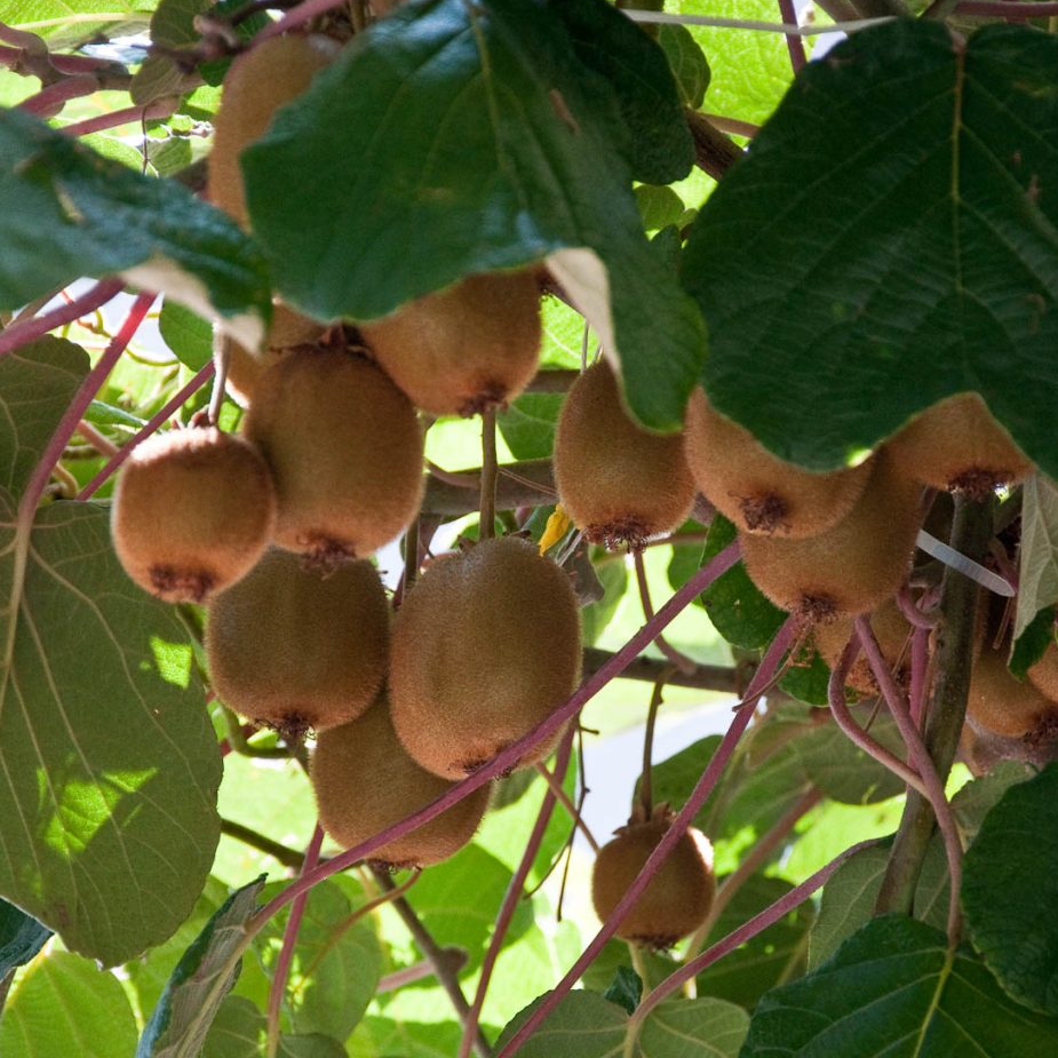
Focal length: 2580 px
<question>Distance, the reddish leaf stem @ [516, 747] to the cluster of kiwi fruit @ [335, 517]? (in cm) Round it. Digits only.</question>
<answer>9</answer>
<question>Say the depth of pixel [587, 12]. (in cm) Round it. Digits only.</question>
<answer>69</answer>
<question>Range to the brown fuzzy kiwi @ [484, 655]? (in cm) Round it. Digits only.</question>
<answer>70</answer>
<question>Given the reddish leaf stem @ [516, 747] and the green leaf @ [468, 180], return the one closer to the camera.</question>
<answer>green leaf</answer>
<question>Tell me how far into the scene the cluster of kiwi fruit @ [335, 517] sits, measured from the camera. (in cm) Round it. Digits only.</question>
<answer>65</answer>
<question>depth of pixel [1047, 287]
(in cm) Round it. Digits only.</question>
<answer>63</answer>
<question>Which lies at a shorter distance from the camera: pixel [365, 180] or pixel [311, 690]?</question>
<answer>pixel [365, 180]</answer>
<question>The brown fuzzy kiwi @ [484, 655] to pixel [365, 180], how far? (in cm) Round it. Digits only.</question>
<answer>17</answer>
